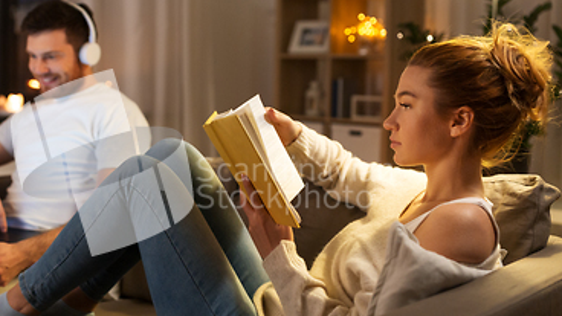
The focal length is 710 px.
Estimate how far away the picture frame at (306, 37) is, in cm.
395.5
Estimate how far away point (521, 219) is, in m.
1.254
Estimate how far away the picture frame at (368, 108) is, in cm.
387.5
